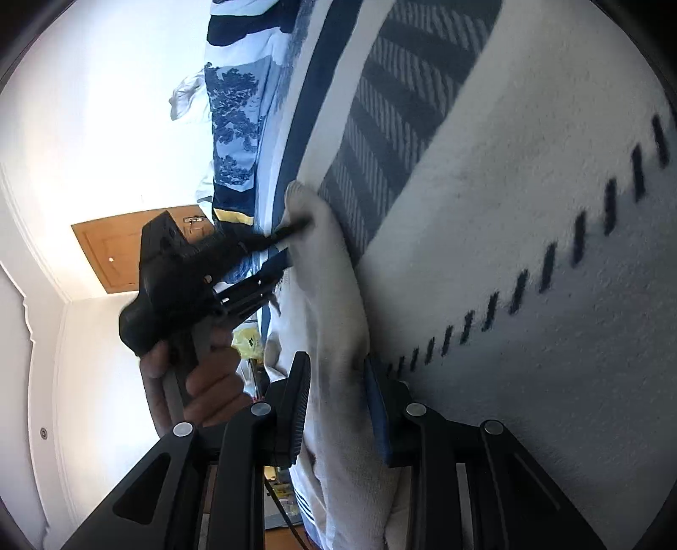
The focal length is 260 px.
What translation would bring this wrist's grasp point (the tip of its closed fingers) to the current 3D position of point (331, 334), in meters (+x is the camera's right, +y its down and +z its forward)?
(-0.002, -0.013, 0.014)

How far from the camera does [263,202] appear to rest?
0.58m

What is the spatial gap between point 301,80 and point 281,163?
142 mm

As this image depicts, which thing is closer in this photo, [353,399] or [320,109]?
[353,399]

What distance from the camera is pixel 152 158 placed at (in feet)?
4.19

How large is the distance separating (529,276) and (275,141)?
1.569 ft

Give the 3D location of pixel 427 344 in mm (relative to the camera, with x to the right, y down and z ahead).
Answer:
(44, 24, 115)

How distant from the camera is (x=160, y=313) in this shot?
0.443 feet

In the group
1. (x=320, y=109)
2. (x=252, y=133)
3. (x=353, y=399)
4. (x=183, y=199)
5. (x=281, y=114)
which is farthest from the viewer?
(x=183, y=199)

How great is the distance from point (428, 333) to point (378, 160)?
0.327 ft

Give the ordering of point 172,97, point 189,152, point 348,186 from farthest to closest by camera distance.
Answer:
point 189,152, point 172,97, point 348,186

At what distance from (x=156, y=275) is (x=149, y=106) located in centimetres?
174.8

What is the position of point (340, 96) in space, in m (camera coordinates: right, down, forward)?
(0.005, -0.158, 0.167)

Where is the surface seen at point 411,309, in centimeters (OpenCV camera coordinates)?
(3.8, 0.9, 12.5)

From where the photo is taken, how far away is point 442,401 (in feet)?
0.34

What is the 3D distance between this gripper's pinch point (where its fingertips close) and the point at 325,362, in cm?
1.1

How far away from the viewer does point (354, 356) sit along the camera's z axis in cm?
13.2

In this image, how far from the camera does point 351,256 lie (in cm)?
18.1

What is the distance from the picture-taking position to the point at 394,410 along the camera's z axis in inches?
3.09

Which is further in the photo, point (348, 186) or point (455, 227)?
point (348, 186)

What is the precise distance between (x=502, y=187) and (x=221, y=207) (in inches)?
35.15

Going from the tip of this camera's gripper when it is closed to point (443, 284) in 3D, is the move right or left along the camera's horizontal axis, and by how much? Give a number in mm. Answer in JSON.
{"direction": "right", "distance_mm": 45}

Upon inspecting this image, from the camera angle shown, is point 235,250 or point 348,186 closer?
point 235,250

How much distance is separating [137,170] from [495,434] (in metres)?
2.09

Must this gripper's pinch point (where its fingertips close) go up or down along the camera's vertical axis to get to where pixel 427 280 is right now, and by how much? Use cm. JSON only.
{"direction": "up", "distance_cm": 4.2}

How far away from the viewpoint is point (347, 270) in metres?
0.16

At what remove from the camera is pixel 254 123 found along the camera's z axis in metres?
0.55
